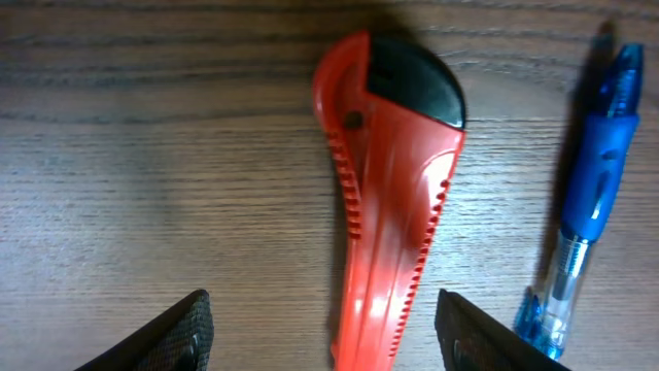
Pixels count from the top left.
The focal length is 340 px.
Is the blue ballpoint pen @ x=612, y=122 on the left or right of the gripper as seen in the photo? I'd say right.
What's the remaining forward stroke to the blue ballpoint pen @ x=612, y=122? 1.5 centimetres more.
